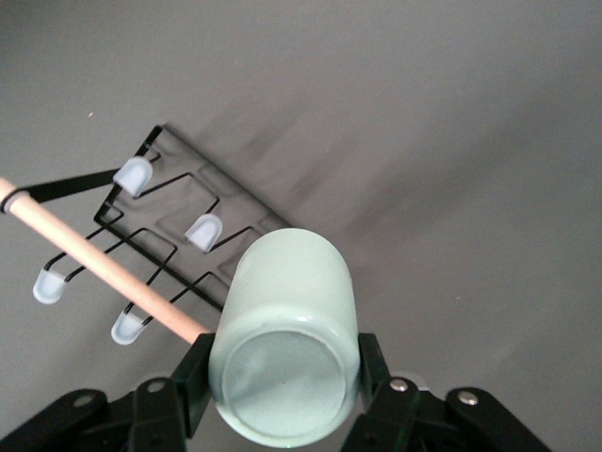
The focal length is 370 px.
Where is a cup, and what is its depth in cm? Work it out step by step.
Pixel: (285, 357)
Opposite edges: (215, 338), (356, 338)
Span in pixels = 356 − 215 = 141 px
Actual span ≈ 5.1 cm
Depth = focal length × actual span ÷ span in pixels = 370 × 5.1 ÷ 141 = 13.4 cm
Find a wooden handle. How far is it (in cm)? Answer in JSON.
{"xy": [23, 207], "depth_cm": 22.3}
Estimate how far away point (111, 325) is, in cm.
42.8
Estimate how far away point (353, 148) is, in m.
0.394
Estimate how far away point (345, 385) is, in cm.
12.9
